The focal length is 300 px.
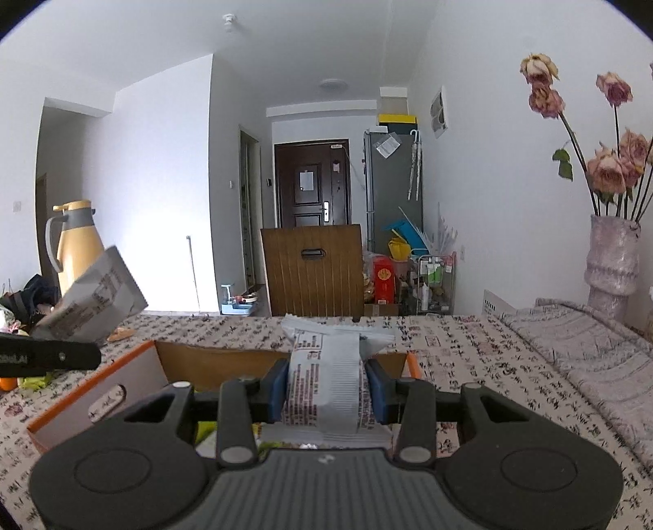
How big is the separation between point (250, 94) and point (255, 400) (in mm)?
4300

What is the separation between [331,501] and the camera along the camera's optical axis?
44 mm

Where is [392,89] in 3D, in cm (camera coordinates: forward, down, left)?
(307.6, -253.5, -79.7)

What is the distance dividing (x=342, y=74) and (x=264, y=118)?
4.947 feet

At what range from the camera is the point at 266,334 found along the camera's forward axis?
561mm

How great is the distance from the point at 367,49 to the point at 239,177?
2.038 meters

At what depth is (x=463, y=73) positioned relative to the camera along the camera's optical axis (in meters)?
1.275

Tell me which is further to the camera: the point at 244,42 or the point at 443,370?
the point at 244,42

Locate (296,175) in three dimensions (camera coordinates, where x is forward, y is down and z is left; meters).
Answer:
(4.518, -1.879, 0.487)

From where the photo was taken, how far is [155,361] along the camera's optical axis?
35.2 cm

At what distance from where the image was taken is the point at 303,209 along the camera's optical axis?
15.261 ft

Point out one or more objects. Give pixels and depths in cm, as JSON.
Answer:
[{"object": "grey folded cloth", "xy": [579, 347], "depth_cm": 38.6}]

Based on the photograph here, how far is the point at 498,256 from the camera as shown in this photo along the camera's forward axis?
1.235 meters

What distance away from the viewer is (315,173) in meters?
4.484

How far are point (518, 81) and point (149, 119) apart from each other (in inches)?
124.63

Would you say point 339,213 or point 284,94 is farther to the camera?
point 339,213

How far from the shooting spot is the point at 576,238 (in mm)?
654

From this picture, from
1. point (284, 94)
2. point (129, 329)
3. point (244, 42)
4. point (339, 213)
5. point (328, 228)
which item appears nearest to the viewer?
point (129, 329)
